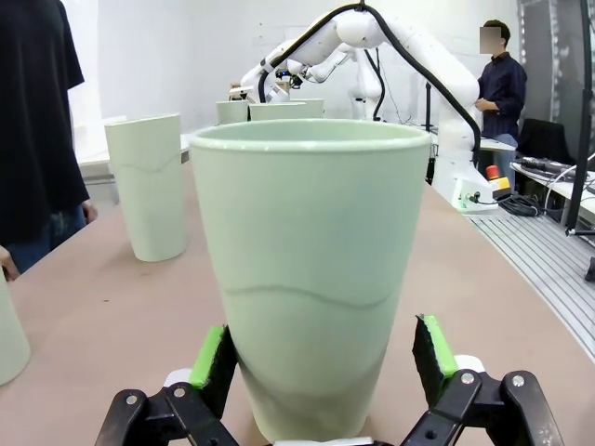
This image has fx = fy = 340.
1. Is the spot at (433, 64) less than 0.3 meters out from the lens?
no
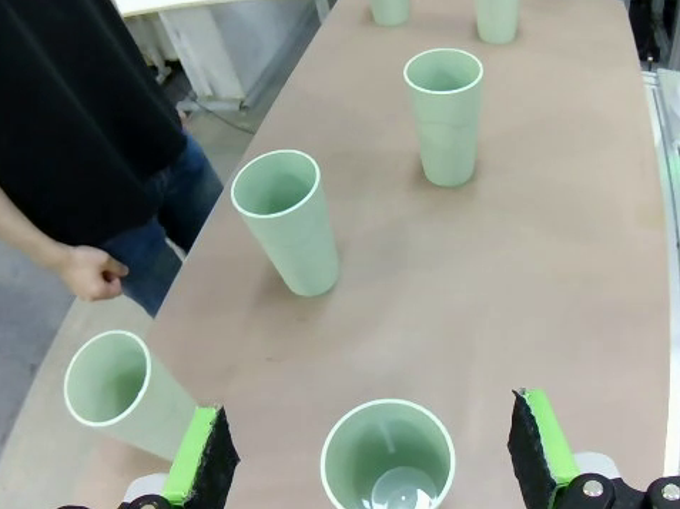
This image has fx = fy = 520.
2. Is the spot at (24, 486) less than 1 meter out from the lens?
no
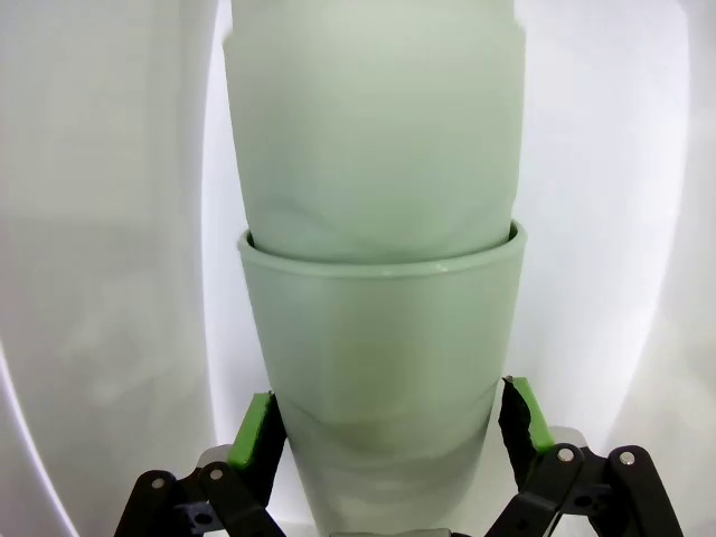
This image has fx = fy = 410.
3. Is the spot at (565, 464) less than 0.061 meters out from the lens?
no
